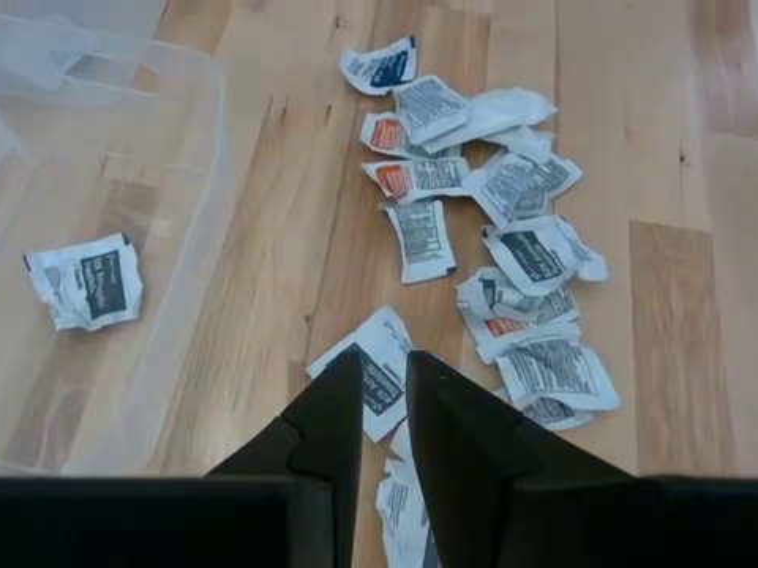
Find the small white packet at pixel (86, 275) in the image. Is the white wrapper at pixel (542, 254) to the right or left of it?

right

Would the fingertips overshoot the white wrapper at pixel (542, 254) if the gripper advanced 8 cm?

no

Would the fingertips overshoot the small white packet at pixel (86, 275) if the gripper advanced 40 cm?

yes

